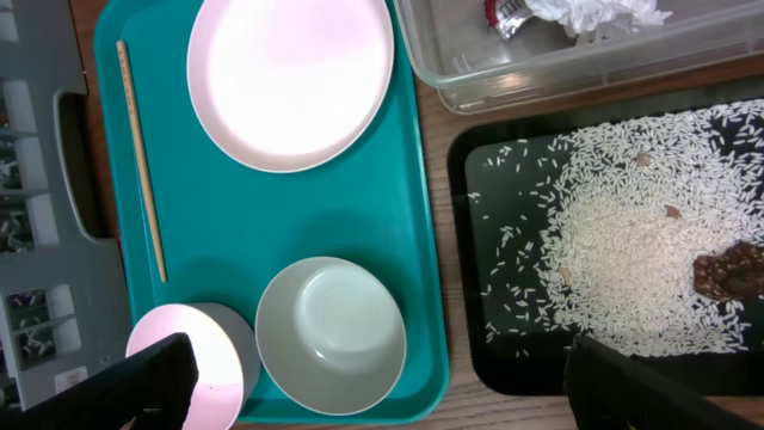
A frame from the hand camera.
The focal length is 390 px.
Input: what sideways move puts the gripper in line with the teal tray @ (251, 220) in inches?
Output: left: 4.6 inches
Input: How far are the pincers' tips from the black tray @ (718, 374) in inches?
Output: 11.7 inches
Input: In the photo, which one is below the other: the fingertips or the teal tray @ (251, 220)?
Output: the fingertips
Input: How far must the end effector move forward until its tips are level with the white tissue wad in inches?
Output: 7.0 inches
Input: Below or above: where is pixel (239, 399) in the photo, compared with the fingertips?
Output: below
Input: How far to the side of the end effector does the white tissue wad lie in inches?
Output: right: 4.9 inches
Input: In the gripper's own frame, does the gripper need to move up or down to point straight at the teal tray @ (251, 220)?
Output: down
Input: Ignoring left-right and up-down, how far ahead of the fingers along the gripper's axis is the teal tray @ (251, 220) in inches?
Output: 9.7 inches
